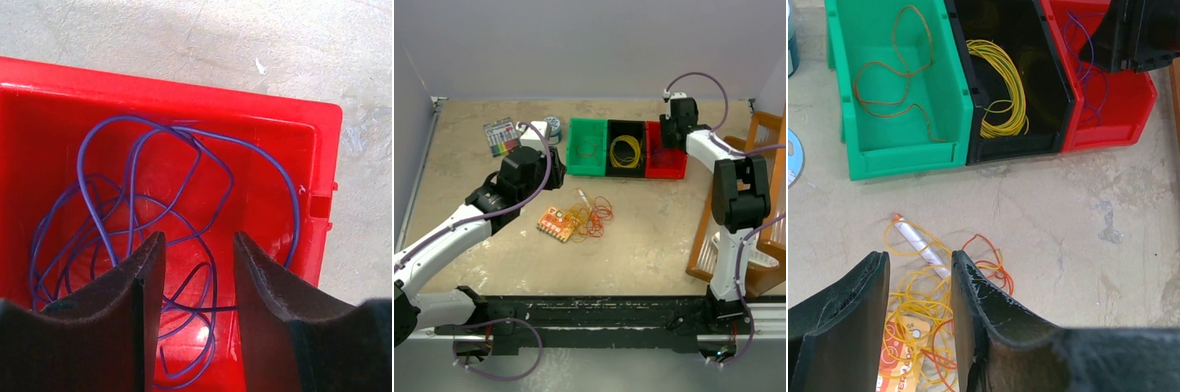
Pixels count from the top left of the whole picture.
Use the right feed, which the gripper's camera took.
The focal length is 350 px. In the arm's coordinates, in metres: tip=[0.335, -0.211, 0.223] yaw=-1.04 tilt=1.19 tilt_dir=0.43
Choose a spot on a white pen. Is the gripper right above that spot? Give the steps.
White pen: at (923, 244)
Spot straight below the gripper: (871, 296)
Offset right in the image ≈ 0.049 m
Offset up in the image ≈ 0.052 m
Image right, in the arm's axes = (cos(yaw), sin(yaw)) = (cos(-1.04), sin(-1.04)) = (0.506, -0.862)
Image up, in the arm's axes = (-sin(yaw), cos(yaw)) = (0.862, 0.506)
Move = offset right × image right + offset up × image up = 0.049 × (0.506, -0.862) + 0.052 × (0.862, 0.506) = (0.070, -0.016) m
Target = tip + move = (0.335, -0.211) + (0.070, -0.016) = (0.405, -0.227) m
Distance to move = √(0.070² + (-0.016)²) = 0.072 m
Lined up (within 0.02 m)? 0.072 ≥ 0.02, so no
